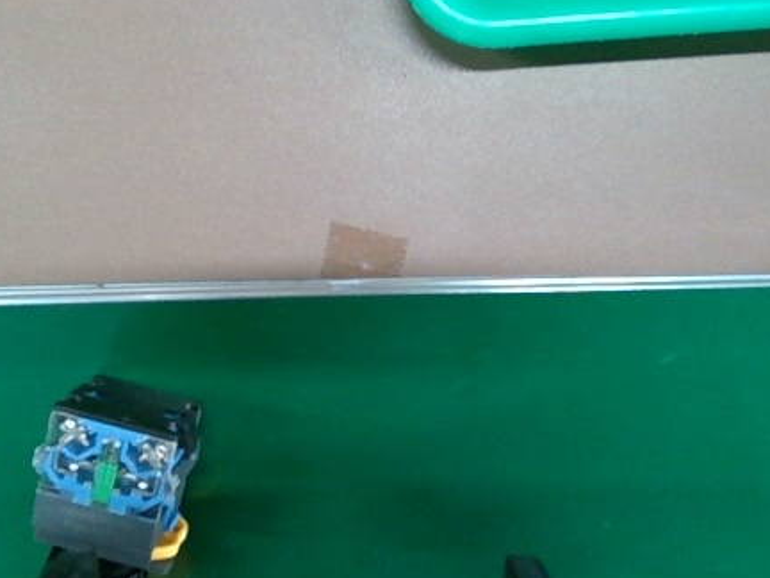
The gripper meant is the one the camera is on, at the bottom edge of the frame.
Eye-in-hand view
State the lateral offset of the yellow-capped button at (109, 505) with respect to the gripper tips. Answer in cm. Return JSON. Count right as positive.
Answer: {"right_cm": -5.0}
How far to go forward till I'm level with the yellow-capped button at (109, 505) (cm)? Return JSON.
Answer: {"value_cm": 0.9}
